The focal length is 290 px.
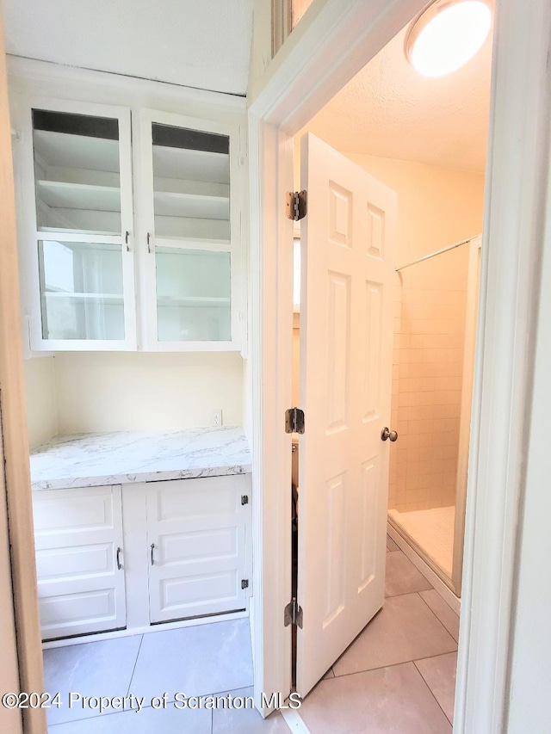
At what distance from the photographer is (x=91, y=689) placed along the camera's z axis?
114 cm

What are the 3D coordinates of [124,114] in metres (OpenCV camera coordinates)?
(-0.70, -1.16, 1.36)

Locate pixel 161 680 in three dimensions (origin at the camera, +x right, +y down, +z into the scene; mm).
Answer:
(-453, 1246, 1170)

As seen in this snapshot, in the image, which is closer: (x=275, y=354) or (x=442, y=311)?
(x=275, y=354)

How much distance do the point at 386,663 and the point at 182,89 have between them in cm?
267

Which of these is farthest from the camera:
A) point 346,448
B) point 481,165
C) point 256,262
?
point 481,165

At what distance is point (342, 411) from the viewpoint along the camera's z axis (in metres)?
1.13

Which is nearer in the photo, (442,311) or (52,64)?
(52,64)

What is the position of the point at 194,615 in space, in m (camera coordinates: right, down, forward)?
(-0.39, 1.21, 1.43)

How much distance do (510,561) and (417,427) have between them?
6.56 ft

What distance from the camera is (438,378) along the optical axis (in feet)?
7.25

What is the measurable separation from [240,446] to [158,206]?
1.31 metres

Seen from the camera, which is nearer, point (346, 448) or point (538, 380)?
point (538, 380)

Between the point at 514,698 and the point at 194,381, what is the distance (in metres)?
1.76

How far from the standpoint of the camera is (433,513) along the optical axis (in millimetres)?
2227

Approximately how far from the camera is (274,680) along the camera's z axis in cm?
105

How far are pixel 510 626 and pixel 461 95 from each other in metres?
2.05

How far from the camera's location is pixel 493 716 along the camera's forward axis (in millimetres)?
394

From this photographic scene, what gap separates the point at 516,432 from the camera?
0.36 metres

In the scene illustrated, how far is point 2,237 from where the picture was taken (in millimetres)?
413

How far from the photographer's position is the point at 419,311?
2141 mm

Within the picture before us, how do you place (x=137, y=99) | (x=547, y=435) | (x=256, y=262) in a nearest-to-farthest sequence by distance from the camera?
(x=547, y=435) < (x=256, y=262) < (x=137, y=99)

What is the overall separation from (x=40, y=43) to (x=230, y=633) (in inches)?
105
